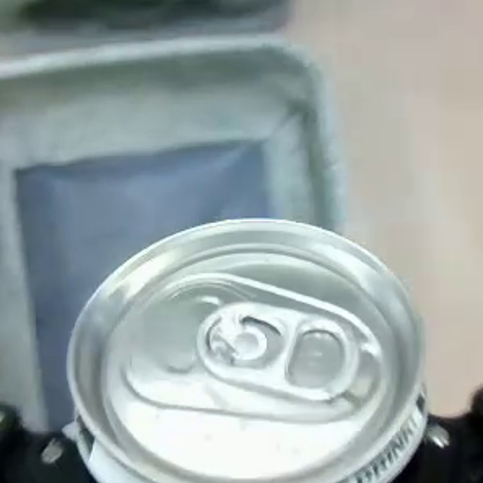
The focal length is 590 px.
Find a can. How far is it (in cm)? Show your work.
Position in the image: (248, 358)
Edges: (70, 383), (422, 374)
Size in the image = √((422 - 70)² + (383 - 374)²) = 352 px
Real size ≈ 6.2 cm
Depth = focal length × real size / size in the image = 590 × 6.2 / 352 = 10.4 cm
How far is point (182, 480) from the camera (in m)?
0.09
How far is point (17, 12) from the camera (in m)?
0.32
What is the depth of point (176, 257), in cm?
11.5
